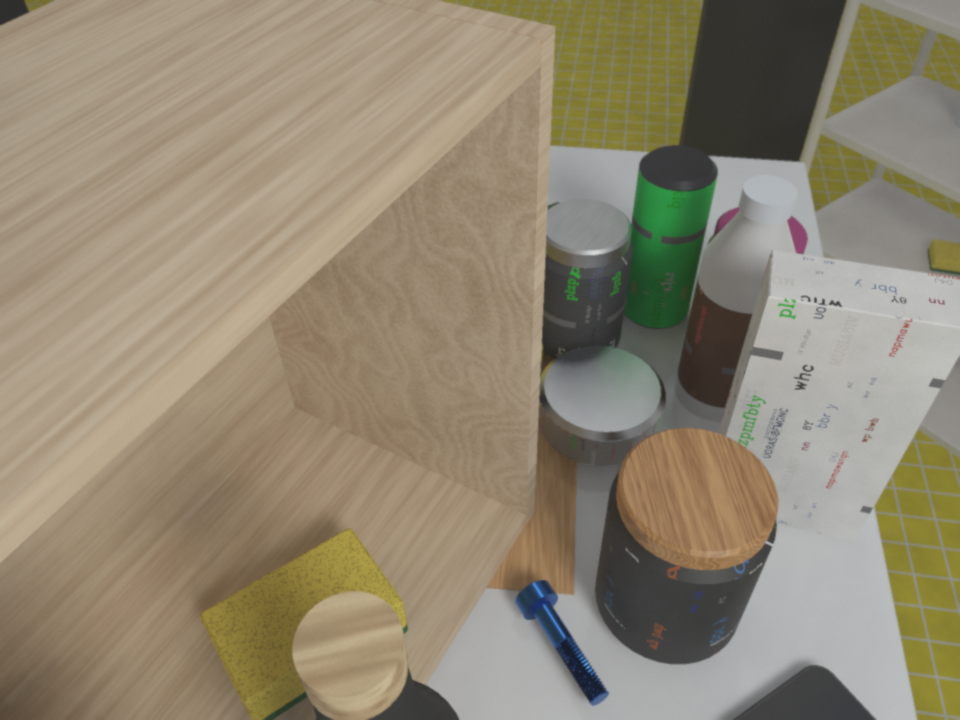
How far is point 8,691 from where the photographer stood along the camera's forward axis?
42.8 cm

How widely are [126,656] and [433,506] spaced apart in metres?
0.19

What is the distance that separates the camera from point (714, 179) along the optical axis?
0.55 m

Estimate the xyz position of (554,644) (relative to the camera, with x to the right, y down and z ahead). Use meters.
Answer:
(0.041, 0.155, 0.449)

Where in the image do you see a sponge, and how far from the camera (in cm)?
(276, 614), 43.1 cm

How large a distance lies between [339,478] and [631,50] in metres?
2.42

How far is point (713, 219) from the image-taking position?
2.409ft

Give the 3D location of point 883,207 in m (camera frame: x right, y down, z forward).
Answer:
(0.793, -0.300, 1.620)

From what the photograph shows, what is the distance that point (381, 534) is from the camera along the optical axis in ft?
1.64

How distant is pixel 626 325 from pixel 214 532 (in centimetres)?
33.6

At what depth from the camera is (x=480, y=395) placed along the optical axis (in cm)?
45.1

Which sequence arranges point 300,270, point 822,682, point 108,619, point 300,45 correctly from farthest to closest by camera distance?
point 108,619
point 822,682
point 300,45
point 300,270

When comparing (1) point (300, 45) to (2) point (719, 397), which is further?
(2) point (719, 397)

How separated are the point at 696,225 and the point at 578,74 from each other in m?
2.12

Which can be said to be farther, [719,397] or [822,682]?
[719,397]

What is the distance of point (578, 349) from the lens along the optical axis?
57.3cm

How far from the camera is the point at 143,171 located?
238mm

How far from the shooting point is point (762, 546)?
389mm
